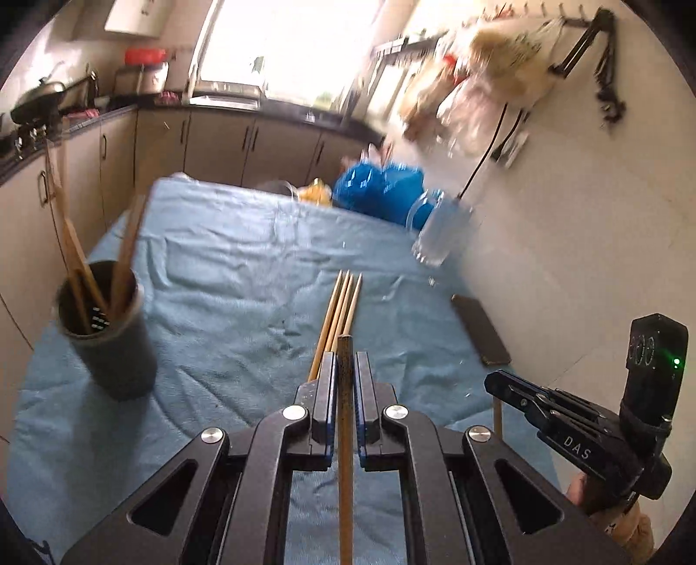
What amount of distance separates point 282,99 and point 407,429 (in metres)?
1.66

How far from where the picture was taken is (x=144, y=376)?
175mm

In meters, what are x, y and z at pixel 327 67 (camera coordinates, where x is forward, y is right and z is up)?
(1.423, -0.133, 1.608)

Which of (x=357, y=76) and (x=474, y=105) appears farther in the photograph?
(x=357, y=76)

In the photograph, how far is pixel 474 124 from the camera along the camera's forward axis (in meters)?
0.60

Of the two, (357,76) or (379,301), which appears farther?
(357,76)

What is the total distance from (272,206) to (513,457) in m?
0.55

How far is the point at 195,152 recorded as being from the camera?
1160 mm

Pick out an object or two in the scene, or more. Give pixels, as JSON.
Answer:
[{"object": "holder", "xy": [108, 330]}]

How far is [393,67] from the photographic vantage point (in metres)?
1.20

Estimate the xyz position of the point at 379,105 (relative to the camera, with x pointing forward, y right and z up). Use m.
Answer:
(1.351, 0.208, 1.142)

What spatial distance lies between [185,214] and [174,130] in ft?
3.83

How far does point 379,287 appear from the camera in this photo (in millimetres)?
439

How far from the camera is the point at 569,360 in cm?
38.2

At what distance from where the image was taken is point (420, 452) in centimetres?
6.0

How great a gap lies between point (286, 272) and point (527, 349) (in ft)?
1.74

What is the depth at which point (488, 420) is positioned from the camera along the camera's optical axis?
0.30 metres
